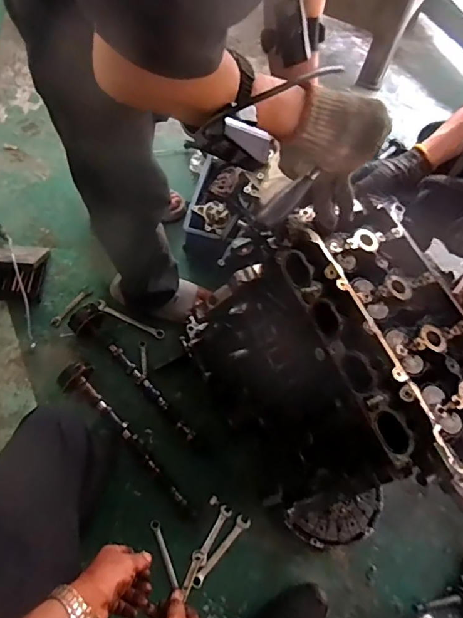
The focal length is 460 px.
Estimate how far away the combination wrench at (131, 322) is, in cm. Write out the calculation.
Edge pixels: (98, 304), (164, 337)
Physical span parallel to the image plane ≈ 20.0 cm
Span in pixels = √((164 - 98)² + (337 - 304)²) = 74 px
Distance = focal length × physical span / span in pixels = 460 × 20.0 / 74 = 124.3 cm
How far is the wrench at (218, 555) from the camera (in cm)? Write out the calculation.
Edge pixels: (246, 517), (194, 589)
Physical span parallel to the image plane ≈ 19.0 cm
Span in pixels = √((246 - 194)² + (589 - 517)²) = 89 px
Distance = focal length × physical span / span in pixels = 460 × 19.0 / 89 = 98.2 cm
